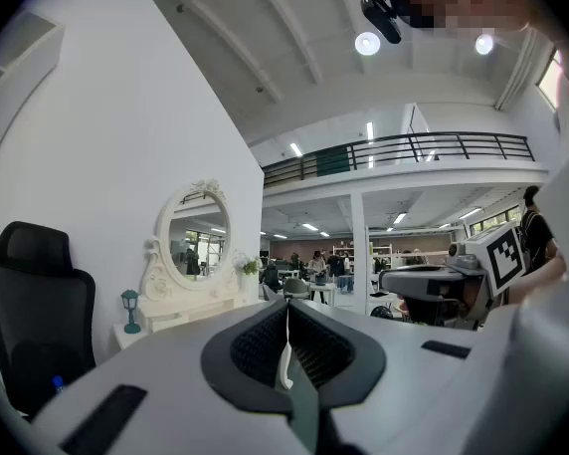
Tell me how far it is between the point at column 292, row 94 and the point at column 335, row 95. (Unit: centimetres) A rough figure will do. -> Estimated: 126 centimetres.
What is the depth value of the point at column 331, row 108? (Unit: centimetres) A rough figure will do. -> Somewhere near 375 centimetres.
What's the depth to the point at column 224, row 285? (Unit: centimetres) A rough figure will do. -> 100 centimetres, roughly.
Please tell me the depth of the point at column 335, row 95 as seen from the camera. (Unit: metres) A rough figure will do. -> Roughly 3.36 metres from the viewpoint.
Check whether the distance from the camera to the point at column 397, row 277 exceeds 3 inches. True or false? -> True.
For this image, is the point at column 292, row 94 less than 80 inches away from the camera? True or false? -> False.
